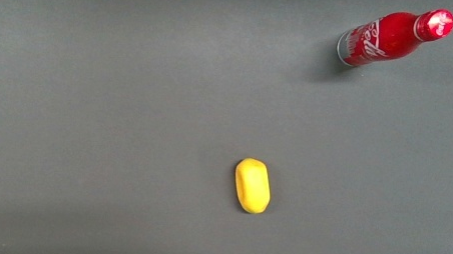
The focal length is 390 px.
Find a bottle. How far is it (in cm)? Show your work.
Location: (392, 36)
Endpoints: (387, 15), (403, 56)
Span in the image = √((403 − 387)² + (56 − 15)²) = 44 px
Actual span ≈ 5.1 cm
Distance from the camera = focal length × actual span ÷ span in the image = 390 × 5.1 ÷ 44 = 45.2 cm
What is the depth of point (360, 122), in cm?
56.9
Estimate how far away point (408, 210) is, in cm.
59.7
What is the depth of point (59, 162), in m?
0.58
